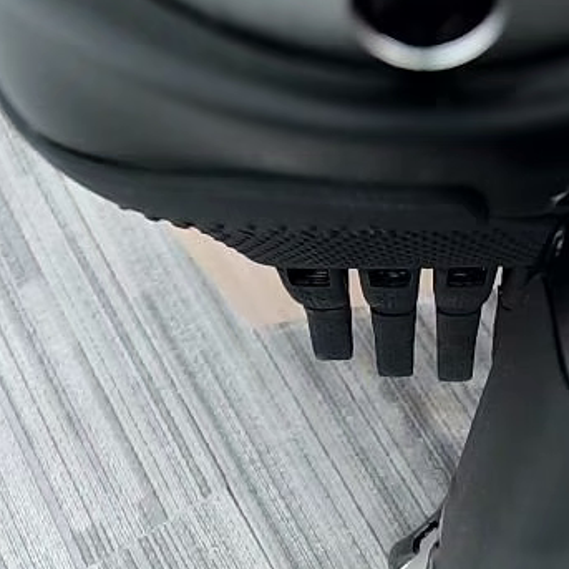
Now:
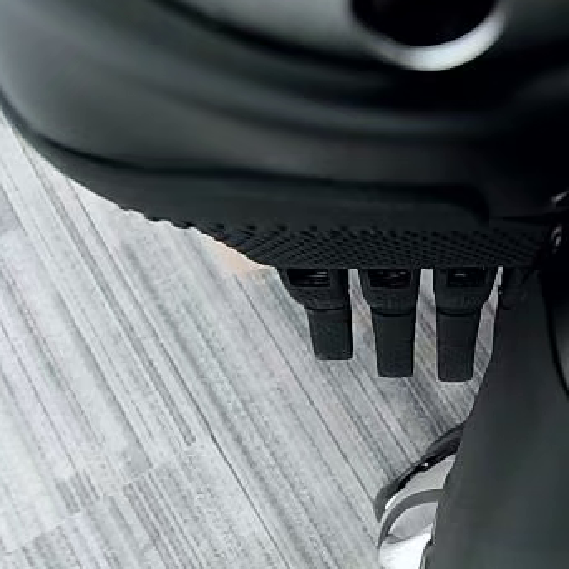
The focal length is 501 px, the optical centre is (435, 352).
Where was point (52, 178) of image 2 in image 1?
[74, 228]
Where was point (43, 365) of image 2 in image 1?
[62, 415]
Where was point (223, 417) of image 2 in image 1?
[239, 468]
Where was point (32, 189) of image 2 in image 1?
[54, 239]
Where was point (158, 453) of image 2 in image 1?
[174, 505]
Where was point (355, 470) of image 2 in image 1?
[370, 523]
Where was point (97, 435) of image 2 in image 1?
[113, 486]
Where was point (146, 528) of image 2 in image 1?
out of view
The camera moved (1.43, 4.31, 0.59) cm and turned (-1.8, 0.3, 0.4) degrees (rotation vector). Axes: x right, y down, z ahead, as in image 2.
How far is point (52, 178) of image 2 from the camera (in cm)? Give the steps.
Same point in image 1: (74, 228)
Lens distortion: small
With the camera's turn undone = (74, 228) rotated by (1.8, -0.3, -0.4) degrees = (66, 213)
Disparity in y = 213 - 178 = 35 px
Pixels from centre = 213 - 352 = -139 px
Depth = (focal length * move down - pixels from centre * move ahead) / disparity = (501 * 4.31 - (-139) * 0.59) / 35 = (2159.31 - (-82.01)) / 35 = 2241.32 / 35 = 64.0 cm
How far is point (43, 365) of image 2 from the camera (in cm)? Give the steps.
Same point in image 1: (62, 415)
Lens distortion: small
With the camera's turn undone = (62, 415) rotated by (1.8, -0.3, -0.4) degrees = (60, 402)
Disparity in y = 402 - 365 = 37 px
Pixels from centre = 402 - 352 = 50 px
Depth = (focal length * move down - pixels from centre * move ahead) / disparity = (501 * 4.31 - 50 * 0.59) / 37 = (2159.31 - 29.5) / 37 = 2129.81 / 37 = 57.6 cm
